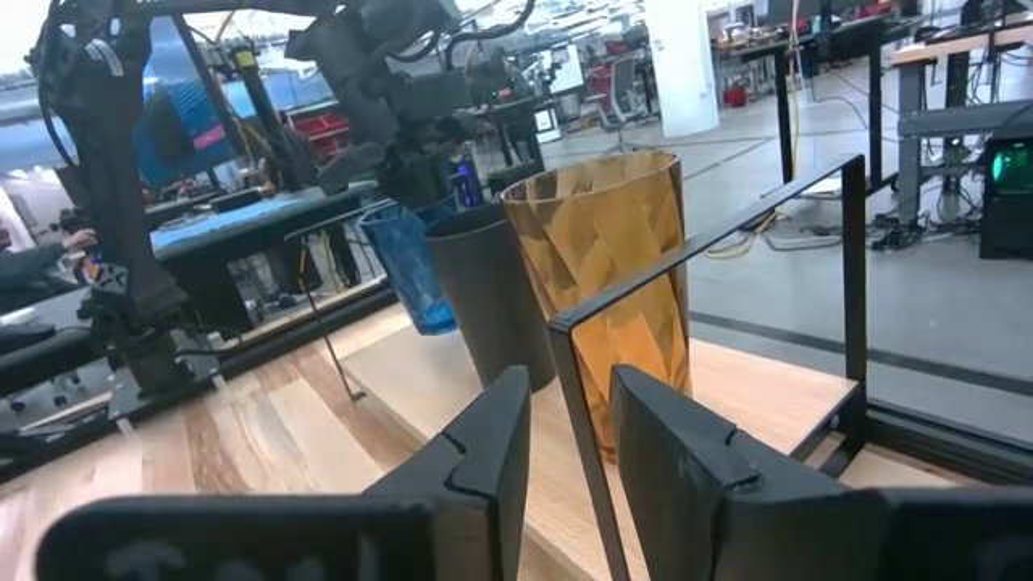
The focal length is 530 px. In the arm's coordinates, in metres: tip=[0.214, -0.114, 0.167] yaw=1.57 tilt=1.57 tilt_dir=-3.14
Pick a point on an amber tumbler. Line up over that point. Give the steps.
Amber tumbler: pixel (598, 212)
Where the gripper would land: below the image
Error right in the image ≈ 0.025 m
Error up in the image ≈ 0.134 m
Image right, in the arm's axes = (cos(yaw), sin(yaw)) = (cos(1.57), sin(1.57)) = (0.001, 1.000)
Image up, in the arm's axes = (-sin(yaw), cos(yaw)) = (-1.000, 0.001)
Move = error right · image right + error up · image up = 0.025 · (0.001, 1.000) + 0.134 · (-1.000, 0.001) = (-0.134, 0.025) m
Goal = tip + move = (0.214, -0.114) + (-0.134, 0.025) = (0.080, -0.089) m
Length of the move = √((-0.134)² + 0.025²) = 0.136 m
Lined up already (within 0.02 m)? 0.136 ≥ 0.02, so no
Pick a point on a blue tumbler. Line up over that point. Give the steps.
Blue tumbler: pixel (393, 225)
Where the gripper would land: below the image
Error right in the image ≈ -0.126 m
Error up in the image ≈ 0.342 m
Image right, in the arm's axes = (cos(yaw), sin(yaw)) = (cos(1.57), sin(1.57)) = (0.001, 1.000)
Image up, in the arm's axes = (-sin(yaw), cos(yaw)) = (-1.000, 0.001)
Move = error right · image right + error up · image up = -0.126 · (0.001, 1.000) + 0.342 · (-1.000, 0.001) = (-0.342, -0.126) m
Goal = tip + move = (0.214, -0.114) + (-0.342, -0.126) = (-0.128, -0.240) m
Length of the move = √((-0.342)² + (-0.126)²) = 0.364 m
Lined up already (within 0.02 m)? 0.364 ≥ 0.02, so no
